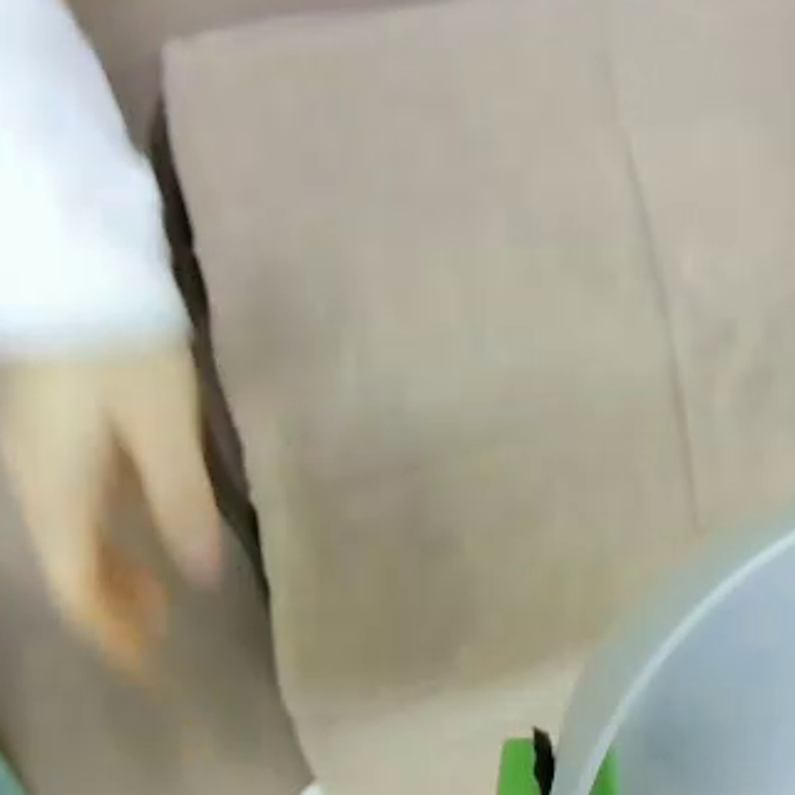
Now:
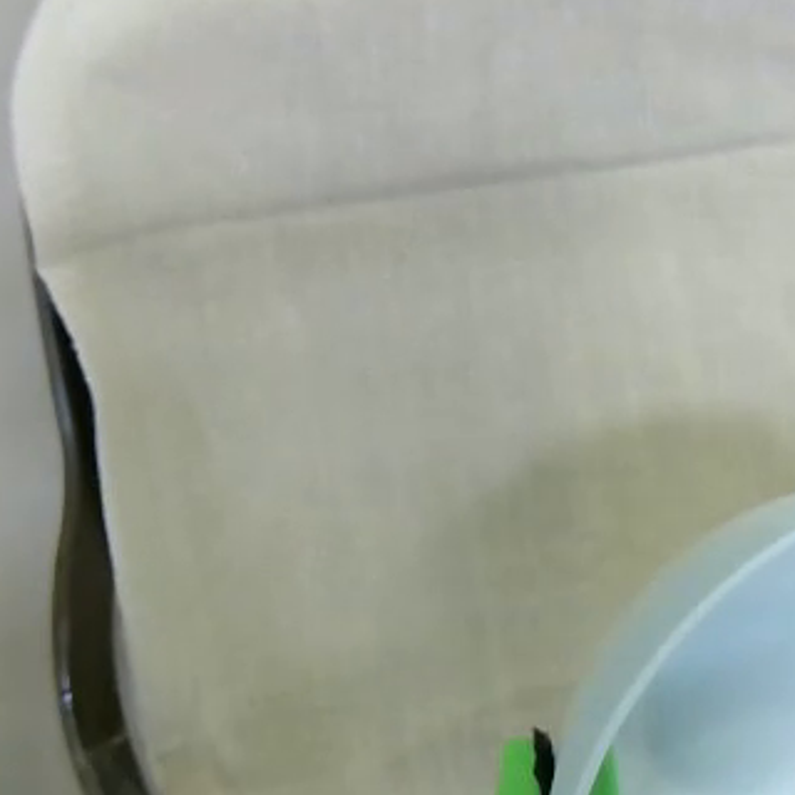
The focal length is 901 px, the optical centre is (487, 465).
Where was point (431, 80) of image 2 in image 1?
[277, 74]
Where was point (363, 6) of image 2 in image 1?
[243, 42]
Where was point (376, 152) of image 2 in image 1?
[253, 110]
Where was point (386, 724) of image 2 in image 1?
[266, 388]
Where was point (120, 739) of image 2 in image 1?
hidden
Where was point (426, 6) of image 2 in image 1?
[273, 39]
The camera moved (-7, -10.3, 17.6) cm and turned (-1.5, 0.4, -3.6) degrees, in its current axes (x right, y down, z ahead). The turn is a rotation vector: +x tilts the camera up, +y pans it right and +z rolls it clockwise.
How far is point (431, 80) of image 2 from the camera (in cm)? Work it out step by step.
Same point in image 1: (277, 74)
Lens distortion: too large to triangulate
Depth ≈ 17.5 cm
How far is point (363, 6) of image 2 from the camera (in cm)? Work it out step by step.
Same point in image 1: (243, 42)
Lens distortion: too large to triangulate
Depth ≈ 16.7 cm
